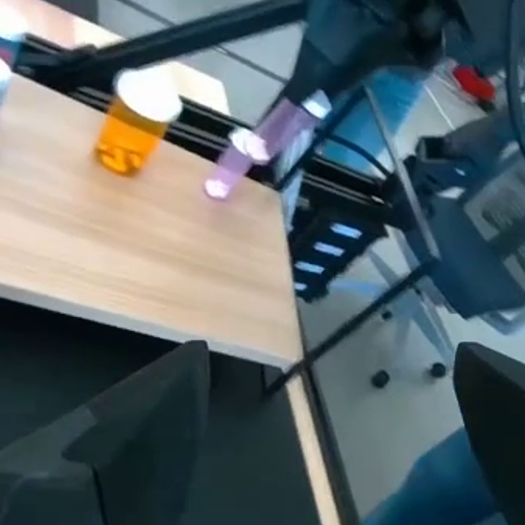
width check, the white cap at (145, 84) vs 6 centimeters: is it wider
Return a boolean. False
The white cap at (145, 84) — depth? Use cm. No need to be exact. ~36 centimeters
